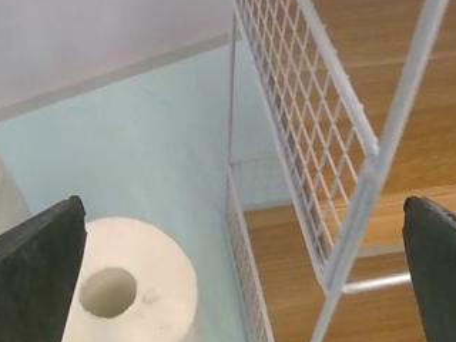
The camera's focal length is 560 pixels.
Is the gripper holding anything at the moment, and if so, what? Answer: No, it doesn't appear to be holding anything.
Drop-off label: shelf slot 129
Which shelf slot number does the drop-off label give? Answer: Slot 129
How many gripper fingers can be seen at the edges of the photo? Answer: Two
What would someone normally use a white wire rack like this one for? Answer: It is normally used for holding or storing things.
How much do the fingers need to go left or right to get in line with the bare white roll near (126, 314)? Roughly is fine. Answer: Left by 72 mm.
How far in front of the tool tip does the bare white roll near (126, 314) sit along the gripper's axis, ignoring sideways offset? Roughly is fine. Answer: Around 55 mm.
